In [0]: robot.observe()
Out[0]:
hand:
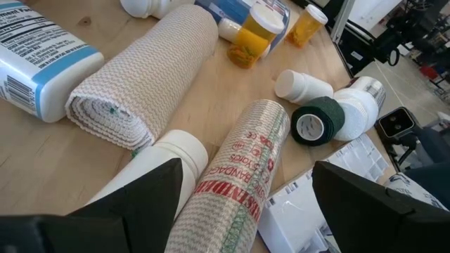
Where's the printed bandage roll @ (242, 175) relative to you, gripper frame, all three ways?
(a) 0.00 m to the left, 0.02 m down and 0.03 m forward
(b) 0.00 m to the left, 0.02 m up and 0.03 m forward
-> a
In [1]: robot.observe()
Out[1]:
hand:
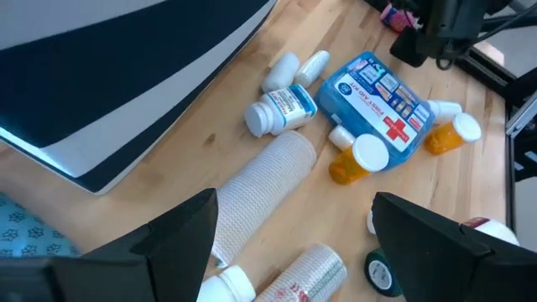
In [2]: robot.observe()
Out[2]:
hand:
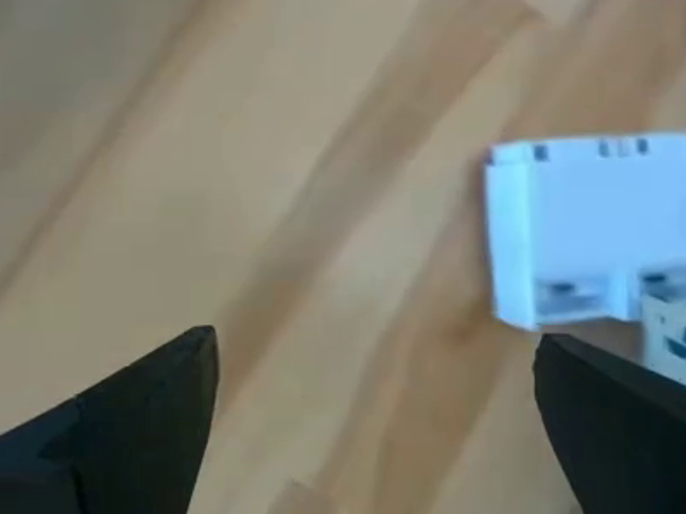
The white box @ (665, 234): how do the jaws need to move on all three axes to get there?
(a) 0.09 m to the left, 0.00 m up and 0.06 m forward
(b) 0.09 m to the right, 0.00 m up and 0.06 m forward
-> b
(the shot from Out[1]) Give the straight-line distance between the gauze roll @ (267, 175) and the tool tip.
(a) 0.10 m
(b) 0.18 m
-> b
